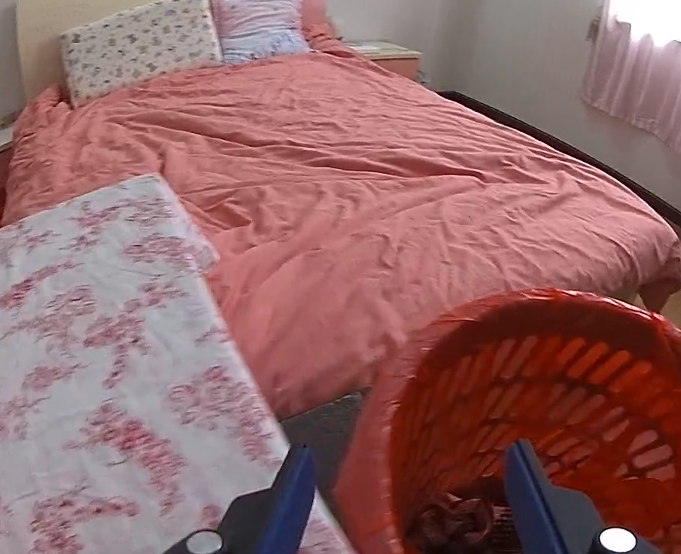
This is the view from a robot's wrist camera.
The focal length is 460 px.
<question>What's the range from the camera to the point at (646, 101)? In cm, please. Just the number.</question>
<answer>183</answer>
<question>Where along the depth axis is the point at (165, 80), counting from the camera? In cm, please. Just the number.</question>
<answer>166</answer>
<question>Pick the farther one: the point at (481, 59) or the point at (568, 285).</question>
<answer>point at (481, 59)</answer>
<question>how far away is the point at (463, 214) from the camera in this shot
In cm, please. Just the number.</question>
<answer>83</answer>
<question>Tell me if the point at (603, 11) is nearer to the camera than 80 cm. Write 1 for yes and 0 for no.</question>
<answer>0</answer>
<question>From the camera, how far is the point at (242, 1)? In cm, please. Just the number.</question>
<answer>184</answer>
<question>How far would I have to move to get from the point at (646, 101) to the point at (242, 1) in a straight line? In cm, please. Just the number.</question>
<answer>199</answer>
